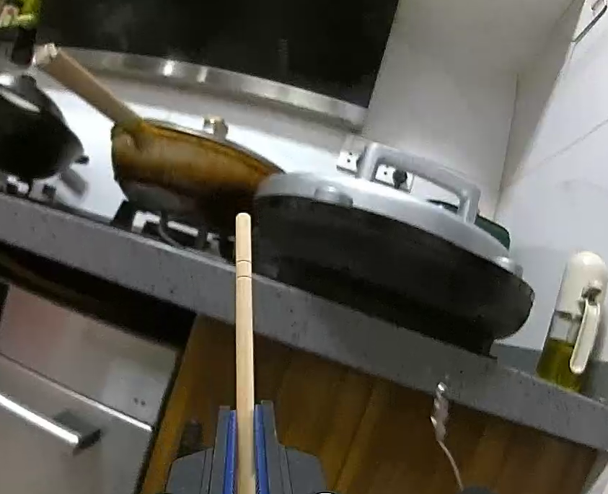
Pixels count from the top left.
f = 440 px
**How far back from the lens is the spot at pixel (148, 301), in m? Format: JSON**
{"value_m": 0.403}

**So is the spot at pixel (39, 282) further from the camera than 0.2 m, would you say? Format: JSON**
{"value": true}

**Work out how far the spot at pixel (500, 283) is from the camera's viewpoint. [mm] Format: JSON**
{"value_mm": 338}

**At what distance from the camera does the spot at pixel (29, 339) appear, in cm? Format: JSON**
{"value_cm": 37.1}

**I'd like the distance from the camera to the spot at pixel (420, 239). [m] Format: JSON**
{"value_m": 0.327}

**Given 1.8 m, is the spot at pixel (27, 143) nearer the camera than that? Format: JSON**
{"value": true}

